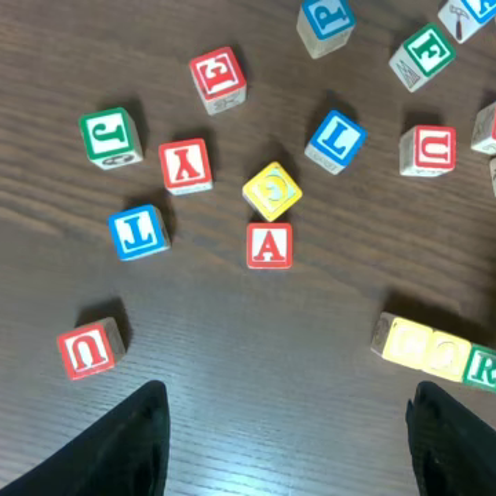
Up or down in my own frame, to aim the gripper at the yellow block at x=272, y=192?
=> Down
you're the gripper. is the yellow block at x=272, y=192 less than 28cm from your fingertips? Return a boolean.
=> True
